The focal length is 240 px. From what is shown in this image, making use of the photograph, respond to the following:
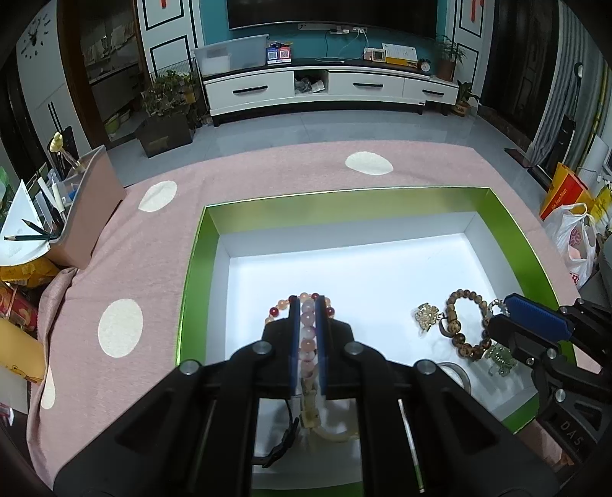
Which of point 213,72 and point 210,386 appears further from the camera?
point 213,72

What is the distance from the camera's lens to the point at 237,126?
1455 mm

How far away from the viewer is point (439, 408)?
0.154ft

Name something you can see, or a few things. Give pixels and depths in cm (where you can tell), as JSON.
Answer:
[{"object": "plastic bag", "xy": [574, 245]}, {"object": "green charm", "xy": [501, 359]}, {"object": "pale pink bead bracelet", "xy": [308, 331]}, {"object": "brown wooden bead bracelet", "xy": [459, 337]}, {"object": "green-rimmed box", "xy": [344, 199], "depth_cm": 18.3}, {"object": "gold brooch", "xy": [428, 315], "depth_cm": 17.1}]

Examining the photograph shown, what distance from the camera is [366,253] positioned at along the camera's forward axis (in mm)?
229

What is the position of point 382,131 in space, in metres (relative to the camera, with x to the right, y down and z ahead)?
(0.500, -0.730, 1.363)

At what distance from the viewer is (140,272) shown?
22.2 cm

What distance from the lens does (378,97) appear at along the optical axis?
4.856 ft

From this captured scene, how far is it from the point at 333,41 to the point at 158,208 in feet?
6.23

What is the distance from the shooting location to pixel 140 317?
0.19 metres

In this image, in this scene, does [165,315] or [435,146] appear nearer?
[165,315]

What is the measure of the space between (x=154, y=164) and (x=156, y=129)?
24.5 cm

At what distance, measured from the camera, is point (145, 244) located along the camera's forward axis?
0.813 ft

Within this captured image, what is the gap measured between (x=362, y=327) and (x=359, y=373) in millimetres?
120

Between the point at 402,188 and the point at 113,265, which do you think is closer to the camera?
the point at 402,188

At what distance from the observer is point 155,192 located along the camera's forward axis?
31.2cm

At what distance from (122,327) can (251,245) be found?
0.17 meters

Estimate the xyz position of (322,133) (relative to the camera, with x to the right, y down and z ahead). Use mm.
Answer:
(99, -665, 1327)
